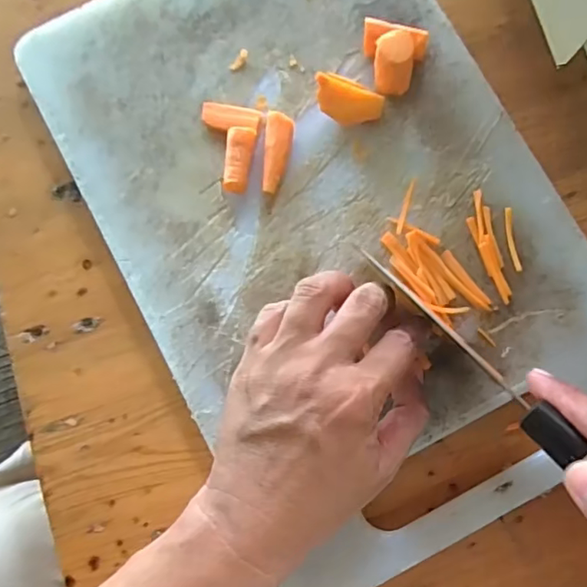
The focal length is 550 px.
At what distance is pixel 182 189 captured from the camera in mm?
368

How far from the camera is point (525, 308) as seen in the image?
307mm

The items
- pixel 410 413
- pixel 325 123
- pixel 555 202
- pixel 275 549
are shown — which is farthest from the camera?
pixel 325 123

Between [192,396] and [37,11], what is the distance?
287 mm

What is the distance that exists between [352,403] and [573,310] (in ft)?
0.495

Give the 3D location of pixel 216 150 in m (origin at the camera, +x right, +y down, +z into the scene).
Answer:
(-0.043, -0.083, 0.374)

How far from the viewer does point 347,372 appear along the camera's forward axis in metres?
0.254

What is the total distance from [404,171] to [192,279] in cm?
14.3

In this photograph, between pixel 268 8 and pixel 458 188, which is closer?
pixel 458 188

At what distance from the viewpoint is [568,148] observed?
13.54 inches

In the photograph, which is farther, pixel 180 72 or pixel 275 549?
pixel 180 72

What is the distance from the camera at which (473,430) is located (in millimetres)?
297

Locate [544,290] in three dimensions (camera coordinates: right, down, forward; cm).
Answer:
(14.6, -0.2, 30.8)

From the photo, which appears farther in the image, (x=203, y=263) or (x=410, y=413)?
(x=203, y=263)

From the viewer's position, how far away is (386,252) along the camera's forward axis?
33.4 cm

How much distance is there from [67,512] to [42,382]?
7.9cm

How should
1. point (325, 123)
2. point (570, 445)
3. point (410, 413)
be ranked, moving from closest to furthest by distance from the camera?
point (570, 445) → point (410, 413) → point (325, 123)

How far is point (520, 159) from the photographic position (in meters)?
0.335

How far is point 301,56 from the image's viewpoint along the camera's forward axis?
1.263ft

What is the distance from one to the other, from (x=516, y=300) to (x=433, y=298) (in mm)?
48

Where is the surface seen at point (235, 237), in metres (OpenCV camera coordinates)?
(-0.031, -0.030, 0.354)

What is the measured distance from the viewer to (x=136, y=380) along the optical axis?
344 mm

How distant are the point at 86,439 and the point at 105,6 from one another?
276 mm
